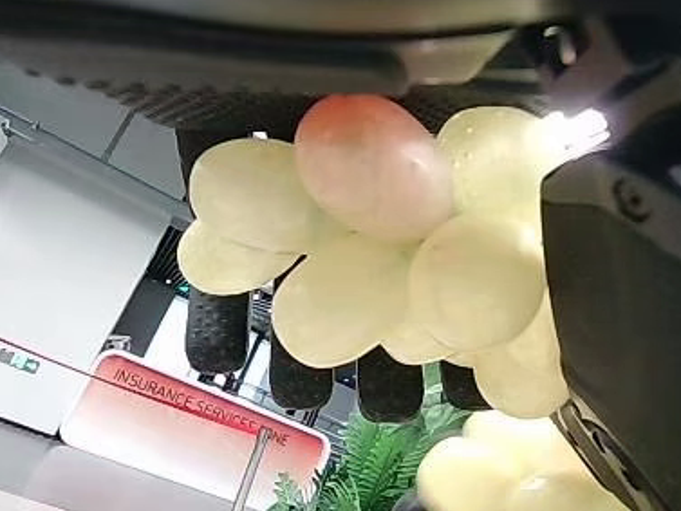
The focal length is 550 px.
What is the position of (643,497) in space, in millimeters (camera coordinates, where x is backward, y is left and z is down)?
(-83, -47, 37)

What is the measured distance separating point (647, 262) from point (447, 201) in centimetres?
3.3

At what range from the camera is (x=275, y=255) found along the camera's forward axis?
95 millimetres

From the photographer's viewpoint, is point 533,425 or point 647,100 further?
point 533,425

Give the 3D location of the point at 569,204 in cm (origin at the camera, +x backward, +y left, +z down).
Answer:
(-7.1, -2.9, -0.6)

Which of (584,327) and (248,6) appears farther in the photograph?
(584,327)

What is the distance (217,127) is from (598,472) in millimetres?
89

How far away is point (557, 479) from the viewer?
106mm

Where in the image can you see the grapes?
[358, 244]

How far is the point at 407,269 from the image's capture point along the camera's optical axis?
0.300 ft

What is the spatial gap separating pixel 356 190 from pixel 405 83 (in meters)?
0.020

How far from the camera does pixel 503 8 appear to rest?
5.6 centimetres

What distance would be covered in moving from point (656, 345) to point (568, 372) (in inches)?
0.78

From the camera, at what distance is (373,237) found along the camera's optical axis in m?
0.089

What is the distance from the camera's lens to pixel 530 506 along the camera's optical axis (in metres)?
0.105

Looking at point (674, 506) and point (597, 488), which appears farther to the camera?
point (597, 488)

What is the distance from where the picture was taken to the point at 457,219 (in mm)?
89

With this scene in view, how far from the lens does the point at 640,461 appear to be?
0.247 ft
